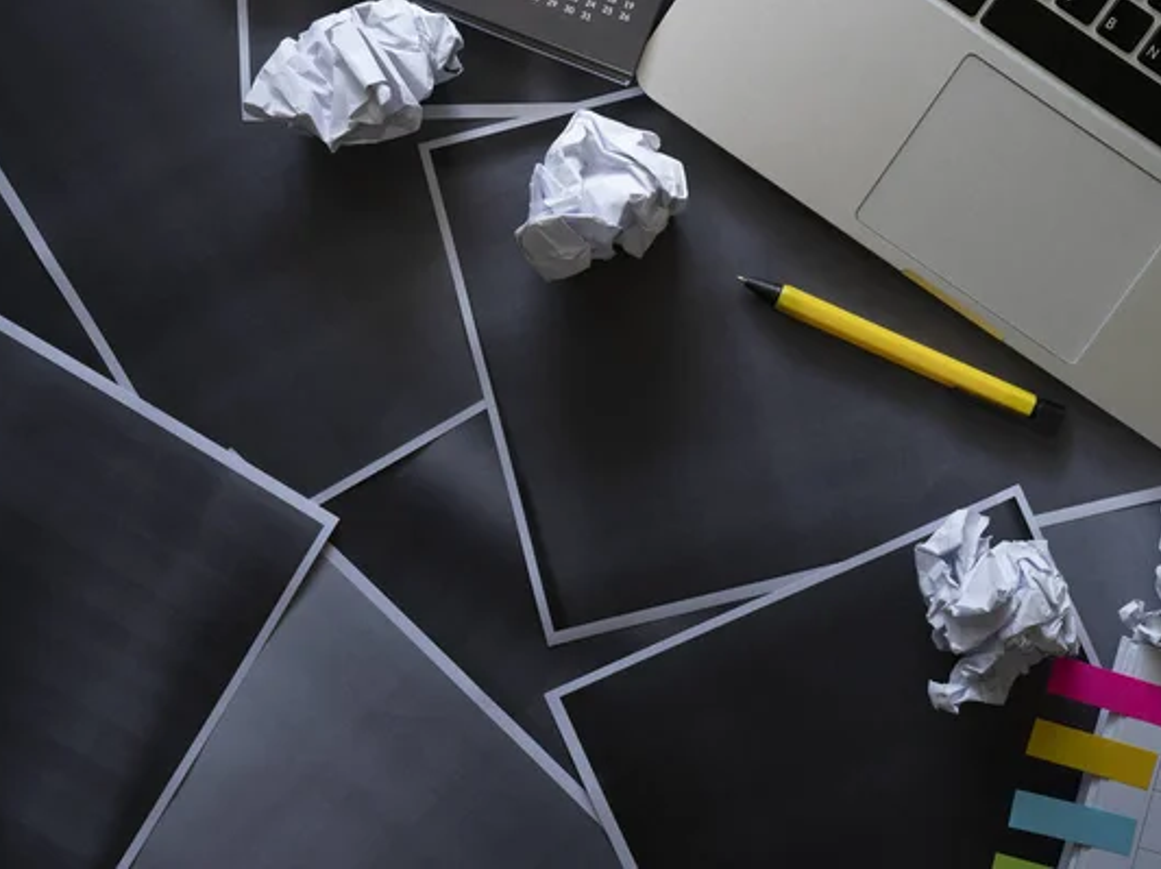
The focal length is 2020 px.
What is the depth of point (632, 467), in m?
0.808
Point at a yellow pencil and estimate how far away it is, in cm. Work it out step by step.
Location: (907, 351)
Endpoints: (737, 277), (1059, 421)
Span in pixels = √((1059 − 737)² + (421 − 277)²) = 353 px
Actual span ≈ 13.9 cm
Distance from the camera = focal length × actual span / span in pixels = 2020 × 13.9 / 353 = 79.5 cm
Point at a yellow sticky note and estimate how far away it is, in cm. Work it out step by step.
Location: (1092, 754)
Endpoints: (1031, 737), (1151, 772)
Span in pixels = √((1151 − 1031)² + (772 − 737)²) = 125 px
Actual span ≈ 4.9 cm
Distance from the camera = focal length × actual span / span in pixels = 2020 × 4.9 / 125 = 79.2 cm
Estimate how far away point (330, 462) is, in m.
0.812
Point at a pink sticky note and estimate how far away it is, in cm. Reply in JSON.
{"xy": [1111, 691], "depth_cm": 79.8}
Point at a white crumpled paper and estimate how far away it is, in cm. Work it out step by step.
Location: (992, 608)
Endpoints: (968, 510), (1007, 698)
Span in pixels = √((1007 − 968)² + (698 − 510)²) = 192 px
Actual span ≈ 7.4 cm
Distance from the camera = focal length × actual span / span in pixels = 2020 × 7.4 / 192 = 77.9 cm
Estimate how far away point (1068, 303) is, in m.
0.766
